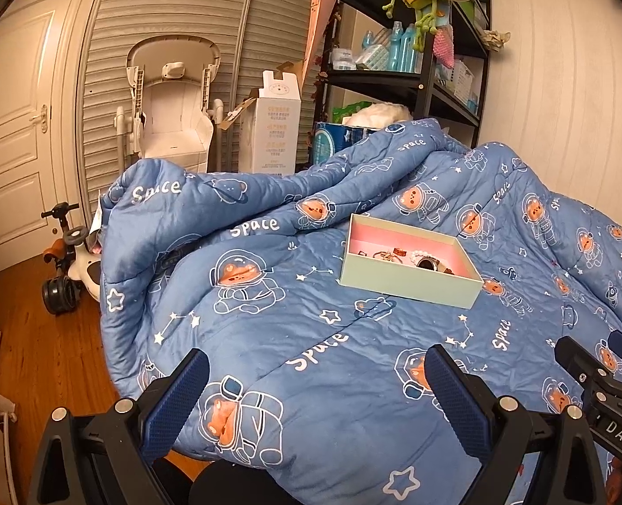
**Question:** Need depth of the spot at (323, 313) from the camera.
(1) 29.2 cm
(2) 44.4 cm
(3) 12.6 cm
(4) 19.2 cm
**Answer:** 1

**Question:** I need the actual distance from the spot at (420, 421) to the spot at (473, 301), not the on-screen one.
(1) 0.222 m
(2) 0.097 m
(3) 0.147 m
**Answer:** 1

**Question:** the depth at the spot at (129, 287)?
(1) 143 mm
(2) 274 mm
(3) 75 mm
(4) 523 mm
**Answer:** 2

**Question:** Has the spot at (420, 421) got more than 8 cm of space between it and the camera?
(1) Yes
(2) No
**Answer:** 1

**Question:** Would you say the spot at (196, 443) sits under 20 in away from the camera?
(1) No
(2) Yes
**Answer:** 2

